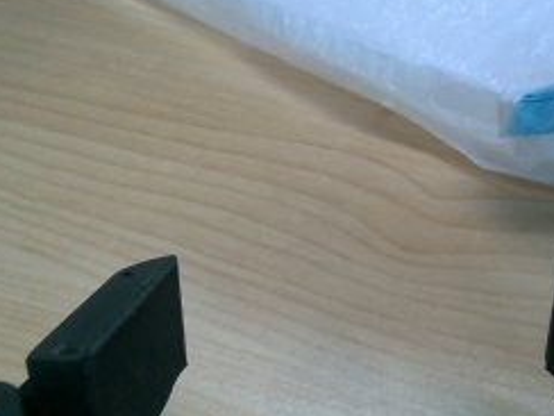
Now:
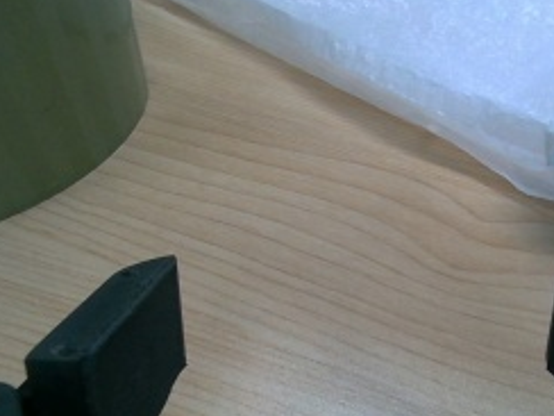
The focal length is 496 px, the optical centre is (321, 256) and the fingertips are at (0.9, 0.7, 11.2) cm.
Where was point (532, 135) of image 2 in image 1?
[485, 105]
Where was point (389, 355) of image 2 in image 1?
[332, 346]
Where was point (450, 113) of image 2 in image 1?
[402, 86]
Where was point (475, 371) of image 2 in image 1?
[420, 359]
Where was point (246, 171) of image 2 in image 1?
[193, 158]
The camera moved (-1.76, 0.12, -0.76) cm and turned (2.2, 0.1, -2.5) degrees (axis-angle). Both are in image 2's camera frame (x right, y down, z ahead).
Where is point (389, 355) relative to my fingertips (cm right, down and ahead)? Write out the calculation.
Same point in image 1: (332, 346)
Lens distortion: small
Corrected for the turn = (332, 346) rotated by (-2.2, -0.1, 2.5) degrees = (327, 366)
Disparity in x = 327 - 389 = -62 px
Pixels from centre = 327 - 321 = 6 px
Depth = (focal length * move right - pixels from centre * move ahead) / disparity = (496 * (-1.76) - 6 * (-0.76)) / (-62) = (-872.96 - (-4.56)) / (-62) = -868.4 / (-62) = 14.0 cm
Right of the camera = (x - centre x) * depth / focal length = (389 - 321) * 14.0 / 496 = 1.9 cm
Down from the camera = (y - centre y) * depth / focal length = (355 - 256) * 14.0 / 496 = 2.8 cm
From the fingertips = (right, down, depth) - fingertips = (1.9, 2.8, 14.0) - (0.9, 0.7, 11.2) = (1.0, 2.1, 2.8) cm
If I closed now, would that point be between the fingertips? no
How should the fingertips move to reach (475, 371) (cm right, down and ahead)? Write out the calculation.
Same point in image 1: (420, 359)
Lens distortion: small
Corrected for the turn = (420, 359) rotated by (-2.2, -0.1, 2.5) degrees = (415, 383)
Disparity in x = 415 - 475 = -60 px
Pixels from centre = 415 - 321 = 94 px
Depth = (focal length * move right - pixels from centre * move ahead) / disparity = (496 * (-1.76) - 94 * (-0.76)) / (-60) = (-872.96 - (-71.44)) / (-60) = -801.52 / (-60) = 13.4 cm
Right of the camera = (x - centre x) * depth / focal length = (475 - 321) * 13.4 / 496 = 4.2 cm
Down from the camera = (y - centre y) * depth / focal length = (371 - 256) * 13.4 / 496 = 3.1 cm
From the fingertips = (right, down, depth) - fingertips = (4.2, 3.1, 13.4) - (0.9, 0.7, 11.2) = (3.3, 2.4, 2.2) cm
If I closed now, would that point be between the fingertips? no
